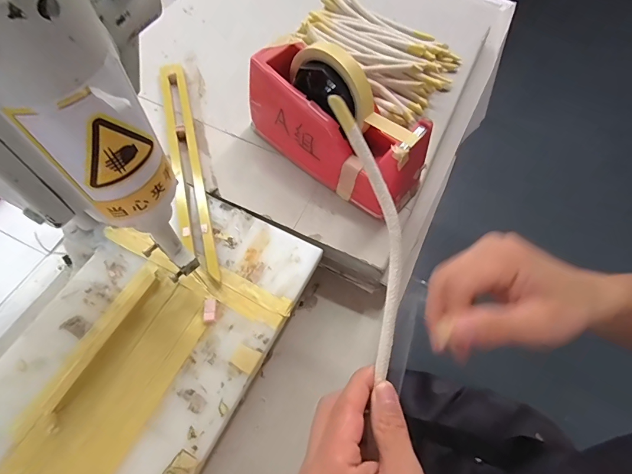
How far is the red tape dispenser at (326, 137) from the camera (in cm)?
37.9
